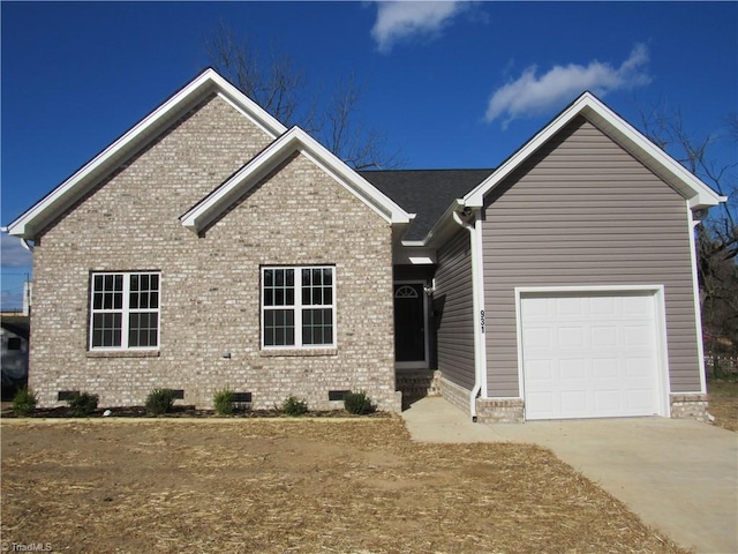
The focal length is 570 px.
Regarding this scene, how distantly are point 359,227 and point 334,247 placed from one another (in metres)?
0.67

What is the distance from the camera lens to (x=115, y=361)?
40.8 ft

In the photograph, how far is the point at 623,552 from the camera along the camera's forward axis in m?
4.90

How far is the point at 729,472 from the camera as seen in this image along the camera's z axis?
7387 mm

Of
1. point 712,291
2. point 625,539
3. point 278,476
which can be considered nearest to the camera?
point 625,539

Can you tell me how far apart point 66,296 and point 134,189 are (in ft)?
9.27

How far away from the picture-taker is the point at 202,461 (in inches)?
314

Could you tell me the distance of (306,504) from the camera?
6.01 metres

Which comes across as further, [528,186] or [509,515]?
[528,186]

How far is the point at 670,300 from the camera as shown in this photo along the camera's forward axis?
10914 millimetres

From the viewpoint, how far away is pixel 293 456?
822 cm

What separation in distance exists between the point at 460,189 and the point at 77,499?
13.9 m

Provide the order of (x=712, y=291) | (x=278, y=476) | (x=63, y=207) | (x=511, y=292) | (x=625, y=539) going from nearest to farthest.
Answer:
(x=625, y=539), (x=278, y=476), (x=511, y=292), (x=63, y=207), (x=712, y=291)

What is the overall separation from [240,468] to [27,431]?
528 centimetres

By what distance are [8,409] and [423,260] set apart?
33.4 ft

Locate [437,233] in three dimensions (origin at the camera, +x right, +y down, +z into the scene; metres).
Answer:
(1.60, -1.01, 13.24)

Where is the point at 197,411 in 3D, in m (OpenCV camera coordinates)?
(-3.55, 2.78, 11.80)

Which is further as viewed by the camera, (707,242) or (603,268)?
(707,242)

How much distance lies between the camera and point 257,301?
39.5ft

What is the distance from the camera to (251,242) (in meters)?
12.1

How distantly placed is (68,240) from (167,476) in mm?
7871

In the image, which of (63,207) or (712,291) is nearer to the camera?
(63,207)

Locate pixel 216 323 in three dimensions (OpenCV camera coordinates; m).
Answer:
(-3.20, 0.98, 11.93)
